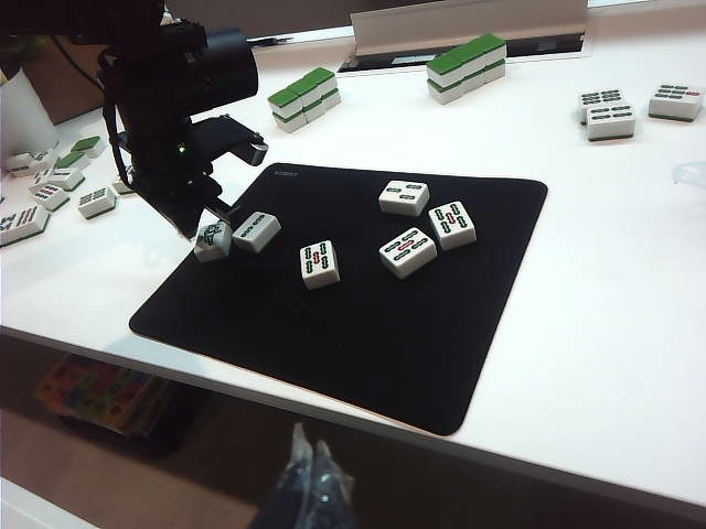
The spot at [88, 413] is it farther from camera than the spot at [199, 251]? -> Yes
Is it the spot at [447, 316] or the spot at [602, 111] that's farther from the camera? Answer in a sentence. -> Between the spot at [447, 316] and the spot at [602, 111], the object deeper in the scene is the spot at [602, 111].
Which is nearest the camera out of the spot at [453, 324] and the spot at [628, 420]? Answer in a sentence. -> Of the two, the spot at [453, 324] and the spot at [628, 420], the one nearest the camera is the spot at [628, 420].
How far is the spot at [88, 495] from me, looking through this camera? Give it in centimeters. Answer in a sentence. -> The spot at [88, 495] has a depth from the camera of 123.0 centimetres.
